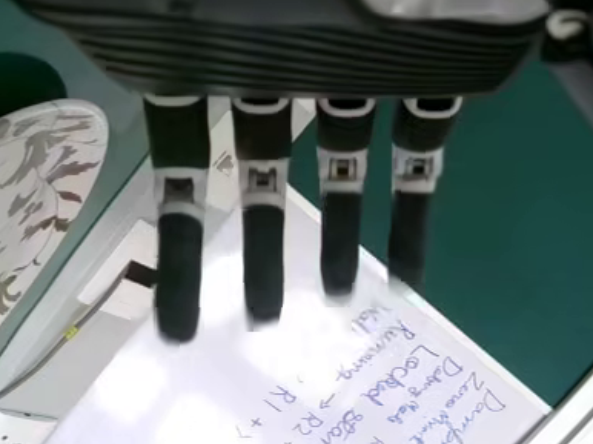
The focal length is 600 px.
Query: Say the depth of the spot at pixel (x=45, y=231).
Result: It's roughly 35.3 centimeters from the lens.
Query: Now find how far the spot at pixel (x=45, y=231) is from the spot at pixel (x=544, y=295).
Result: Roughly 51.2 centimeters.
Query: I'm trying to tell which is farther from the camera, the spot at pixel (x=198, y=423) or the spot at pixel (x=39, y=40).
Result: Farther: the spot at pixel (x=198, y=423)
Query: i need the depth for the spot at pixel (x=544, y=295)
Result: It's about 61.8 centimeters away.
